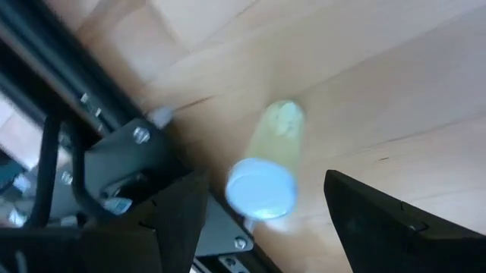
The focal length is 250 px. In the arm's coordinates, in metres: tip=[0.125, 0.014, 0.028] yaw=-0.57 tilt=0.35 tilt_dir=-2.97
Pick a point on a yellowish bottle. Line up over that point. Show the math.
Yellowish bottle: at (270, 171)
Going straight down, the gripper lands at: (267, 181)
Offset right in the image ≈ 0.002 m
Offset up in the image ≈ 0.017 m
Image right, in the arm's axes = (cos(yaw), sin(yaw)) = (cos(-0.57), sin(-0.57)) = (0.842, -0.540)
Image up, in the arm's axes = (-sin(yaw), cos(yaw)) = (0.540, 0.842)
Move = offset right × image right + offset up × image up = 0.002 × (0.842, -0.540) + 0.017 × (0.540, 0.842) = (0.011, 0.013) m
New position = tip + move = (0.125, 0.014) + (0.011, 0.013) = (0.136, 0.027) m
Distance to move = √(0.011² + 0.013²) = 0.017 m
Lined up already (within 0.02 m)? 0.017 < 0.02, so yes
